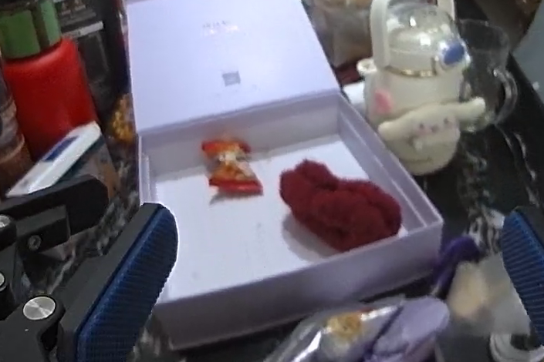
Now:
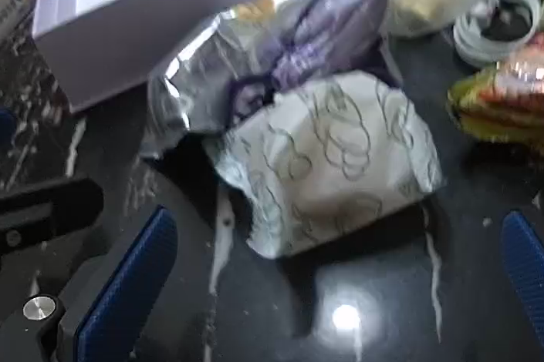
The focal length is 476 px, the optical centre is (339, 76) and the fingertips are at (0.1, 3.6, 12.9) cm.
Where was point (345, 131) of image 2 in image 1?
out of view
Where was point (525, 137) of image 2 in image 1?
out of view
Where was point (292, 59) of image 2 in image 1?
out of view
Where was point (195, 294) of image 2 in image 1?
out of view
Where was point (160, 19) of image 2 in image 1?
[260, 304]
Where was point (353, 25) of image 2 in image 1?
[421, 351]
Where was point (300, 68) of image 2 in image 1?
out of view
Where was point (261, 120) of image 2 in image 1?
out of view
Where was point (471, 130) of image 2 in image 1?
out of view
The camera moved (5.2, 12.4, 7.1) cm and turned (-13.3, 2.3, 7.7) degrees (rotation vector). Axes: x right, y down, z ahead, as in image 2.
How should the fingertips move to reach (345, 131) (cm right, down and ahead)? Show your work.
Same point in image 1: out of view, so can't triangulate
Estimated depth: about 16.6 cm
Right of the camera = (x - centre x) * depth / focal length = (345 - 339) * 16.6 / 476 = 0.2 cm
Down from the camera = (y - centre y) * depth / focal length = (131 - 76) * 16.6 / 476 = 1.9 cm
From the fingertips = (right, down, depth) - fingertips = (0.2, 1.9, 16.6) - (0.1, 3.6, 12.9) = (0.1, -1.7, 3.7) cm
If I closed now, would that point be between the fingertips? no
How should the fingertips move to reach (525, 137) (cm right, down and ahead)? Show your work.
Same point in image 1: out of view, so can't triangulate
Estimated depth: about 19.3 cm
Right of the camera: about 8.0 cm
Down from the camera: about 2.6 cm
From the fingertips = (right, down, depth) - fingertips = (8.0, 2.6, 19.3) - (0.1, 3.6, 12.9) = (7.9, -1.0, 6.4) cm
If I closed now, would that point be between the fingertips? no
